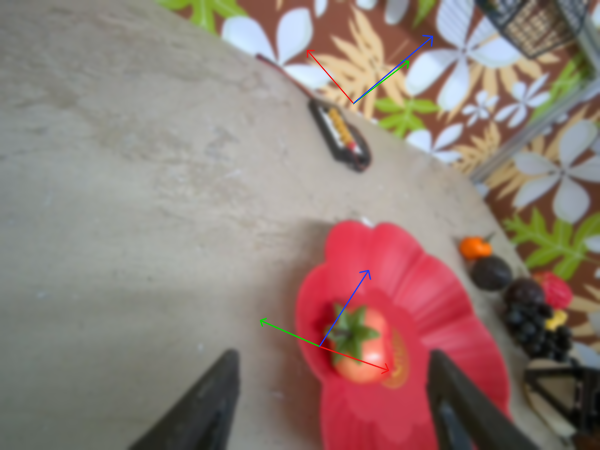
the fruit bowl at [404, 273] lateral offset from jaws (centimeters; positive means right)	+9.3
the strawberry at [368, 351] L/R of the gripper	right
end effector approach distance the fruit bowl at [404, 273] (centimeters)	19.9
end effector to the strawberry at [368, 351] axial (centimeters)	7.3
